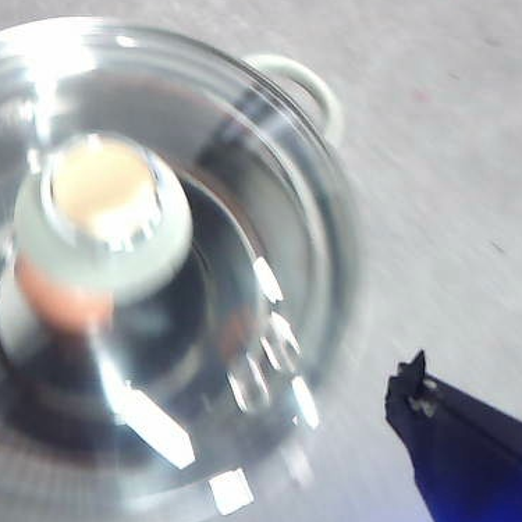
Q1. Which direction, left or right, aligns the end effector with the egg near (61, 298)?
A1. From what I can see, left.

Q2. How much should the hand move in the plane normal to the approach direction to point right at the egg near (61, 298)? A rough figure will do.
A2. You'd move 0.05 metres to the left and 0.04 metres down.

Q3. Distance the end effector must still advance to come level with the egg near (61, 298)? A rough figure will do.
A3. Looks like 0.13 metres.

